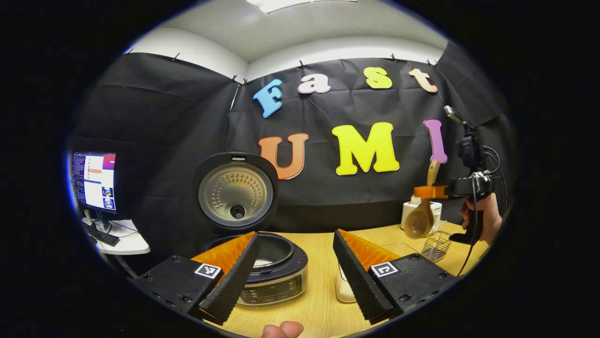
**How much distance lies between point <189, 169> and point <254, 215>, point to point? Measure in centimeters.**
approx 65.4 cm

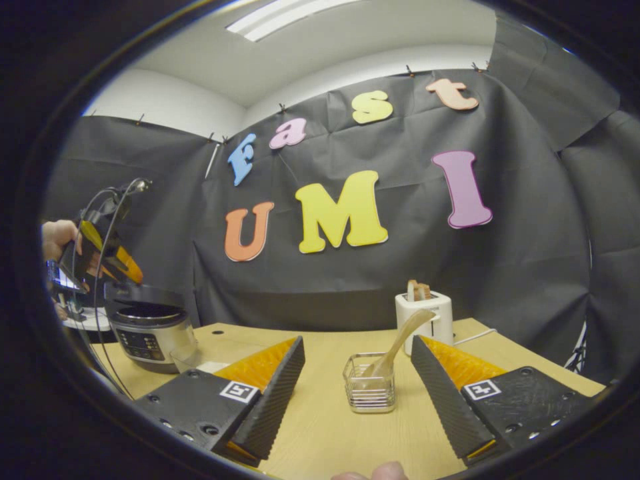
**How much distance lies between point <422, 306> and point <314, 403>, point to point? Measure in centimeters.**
approx 32.8 cm

